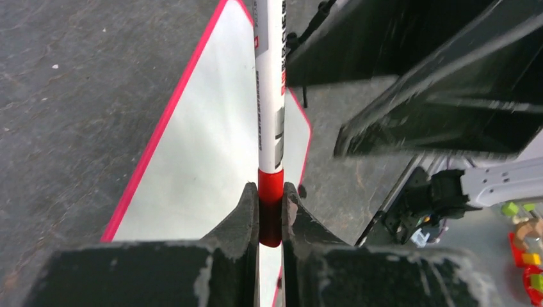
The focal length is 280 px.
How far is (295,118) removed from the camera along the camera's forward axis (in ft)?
1.558

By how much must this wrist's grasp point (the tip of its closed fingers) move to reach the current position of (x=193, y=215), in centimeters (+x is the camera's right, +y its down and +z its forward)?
(-7.6, 3.9, 11.0)

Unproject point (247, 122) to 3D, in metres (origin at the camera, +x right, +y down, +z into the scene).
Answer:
(-0.035, -0.039, 0.342)

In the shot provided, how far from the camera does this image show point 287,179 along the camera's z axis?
1.472 feet

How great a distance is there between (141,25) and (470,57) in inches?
20.93

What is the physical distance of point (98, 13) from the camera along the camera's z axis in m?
0.457

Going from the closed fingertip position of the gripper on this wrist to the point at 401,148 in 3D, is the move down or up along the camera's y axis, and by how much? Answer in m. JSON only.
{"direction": "up", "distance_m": 0.021}

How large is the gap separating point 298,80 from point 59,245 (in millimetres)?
386

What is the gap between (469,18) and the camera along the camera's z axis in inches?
4.94

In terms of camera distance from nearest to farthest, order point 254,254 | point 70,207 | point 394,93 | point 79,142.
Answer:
point 254,254 → point 394,93 → point 70,207 → point 79,142

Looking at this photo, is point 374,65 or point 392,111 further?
point 374,65

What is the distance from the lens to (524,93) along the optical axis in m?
0.106

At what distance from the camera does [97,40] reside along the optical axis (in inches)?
17.45

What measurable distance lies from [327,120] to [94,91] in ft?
1.402

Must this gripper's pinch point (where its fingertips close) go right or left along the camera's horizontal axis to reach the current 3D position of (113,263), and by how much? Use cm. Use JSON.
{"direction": "left", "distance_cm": 1.8}

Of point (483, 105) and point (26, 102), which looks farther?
point (26, 102)

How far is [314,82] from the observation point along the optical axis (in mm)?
141

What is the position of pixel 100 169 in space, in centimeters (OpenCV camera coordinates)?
(-25.0, 2.1, 39.2)

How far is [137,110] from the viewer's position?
0.437 metres

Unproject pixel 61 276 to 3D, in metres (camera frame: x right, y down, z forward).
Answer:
(-0.026, 0.015, 0.033)

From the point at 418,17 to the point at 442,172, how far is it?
47.8cm

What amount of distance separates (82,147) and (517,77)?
18.33 inches

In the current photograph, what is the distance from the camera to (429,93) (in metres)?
0.097

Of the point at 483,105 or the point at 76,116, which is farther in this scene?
the point at 76,116

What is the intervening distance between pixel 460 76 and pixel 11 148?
48.5cm

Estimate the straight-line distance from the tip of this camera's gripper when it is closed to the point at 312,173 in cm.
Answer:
39.8

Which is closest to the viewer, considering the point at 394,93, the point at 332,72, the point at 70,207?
the point at 394,93
